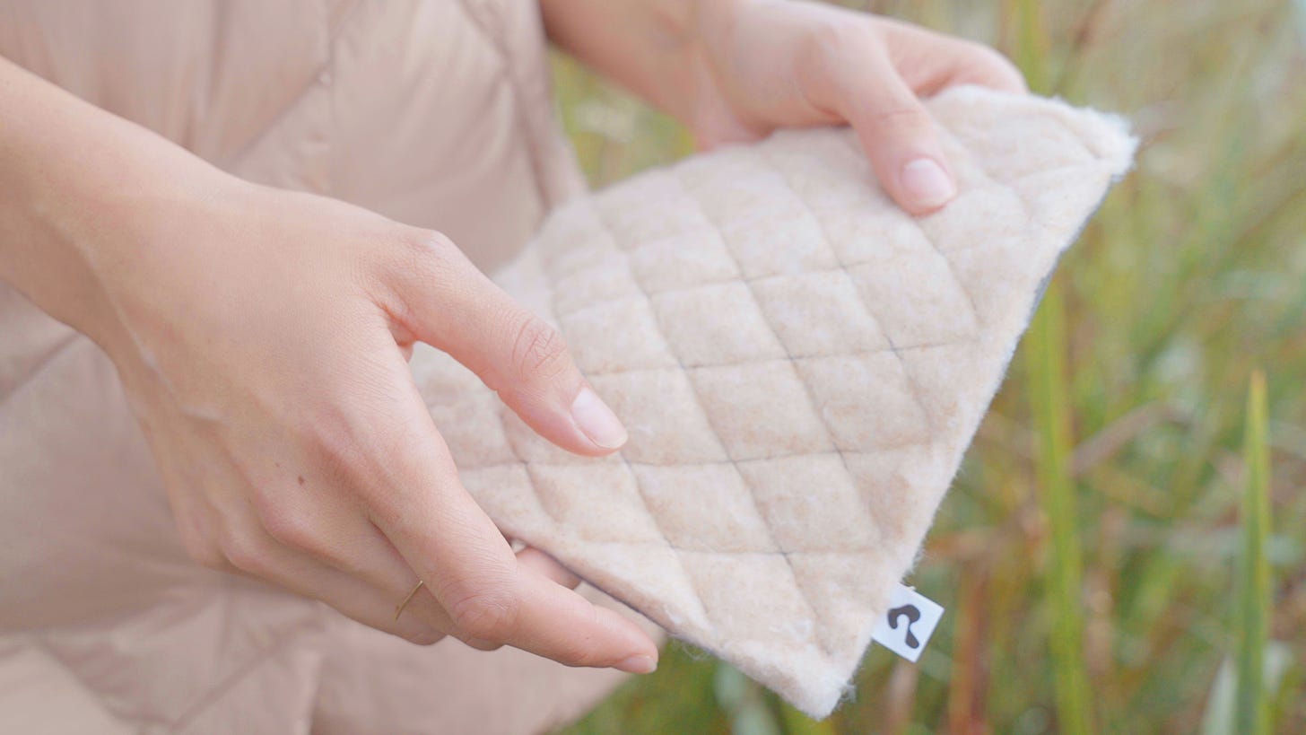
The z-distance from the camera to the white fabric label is 12.4 inches.
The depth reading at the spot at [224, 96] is 13.9 inches.
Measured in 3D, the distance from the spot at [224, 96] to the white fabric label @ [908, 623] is 9.9 inches.
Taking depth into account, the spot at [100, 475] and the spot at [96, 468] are 0.1 inches apart.
